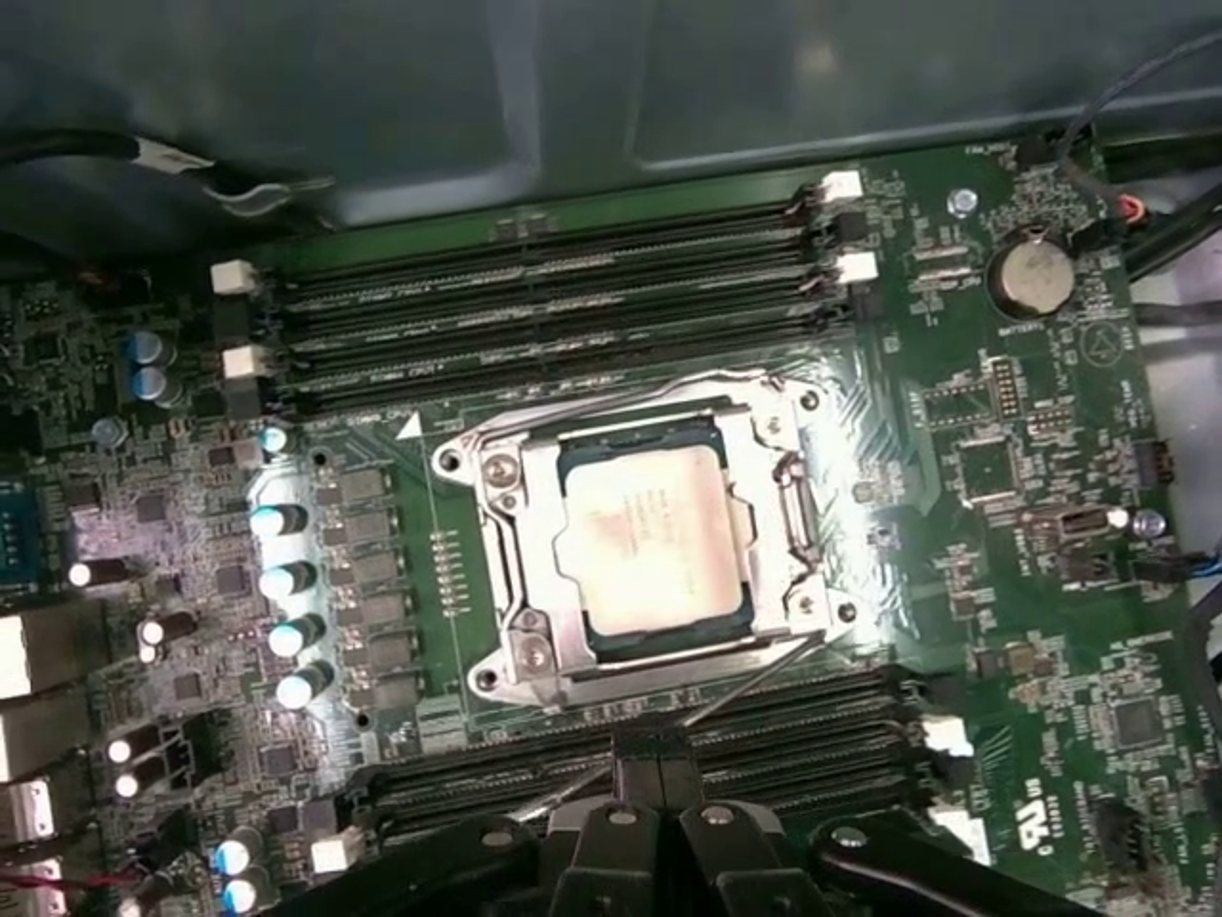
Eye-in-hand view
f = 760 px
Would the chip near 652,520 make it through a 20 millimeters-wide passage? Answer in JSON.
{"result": false}
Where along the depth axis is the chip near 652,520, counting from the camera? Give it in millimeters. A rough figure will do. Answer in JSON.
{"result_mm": 187}
